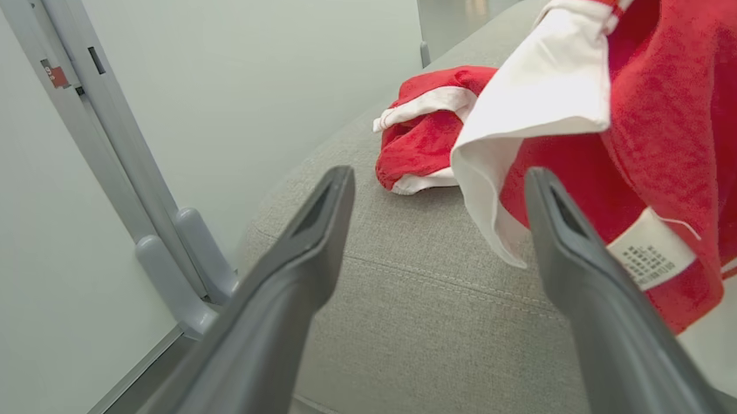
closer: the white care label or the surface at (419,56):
white care label
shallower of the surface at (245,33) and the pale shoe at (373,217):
Not in view.
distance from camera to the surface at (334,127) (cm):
99.1
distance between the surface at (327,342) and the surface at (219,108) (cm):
47.3
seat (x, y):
(410,312)
